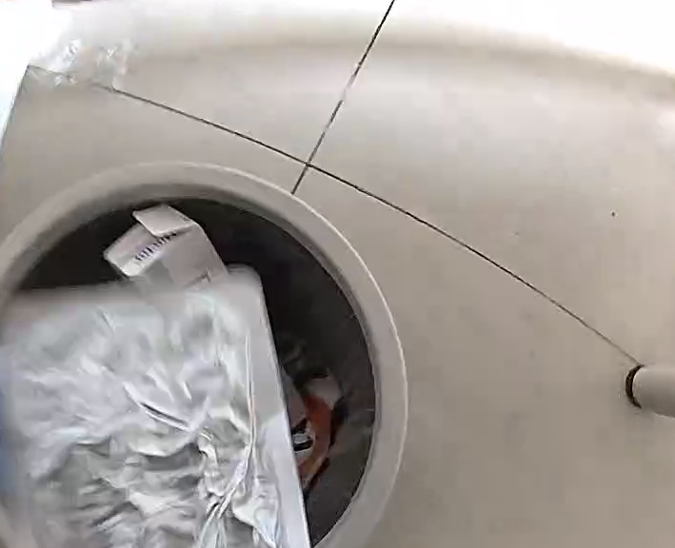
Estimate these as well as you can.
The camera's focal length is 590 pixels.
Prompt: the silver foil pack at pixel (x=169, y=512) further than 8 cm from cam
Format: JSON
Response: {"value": true}

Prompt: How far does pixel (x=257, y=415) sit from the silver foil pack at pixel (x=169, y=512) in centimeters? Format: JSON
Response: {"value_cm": 2.9}

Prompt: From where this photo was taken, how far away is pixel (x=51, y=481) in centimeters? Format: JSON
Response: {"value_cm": 10.7}

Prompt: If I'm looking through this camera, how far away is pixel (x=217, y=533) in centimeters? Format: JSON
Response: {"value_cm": 11.6}

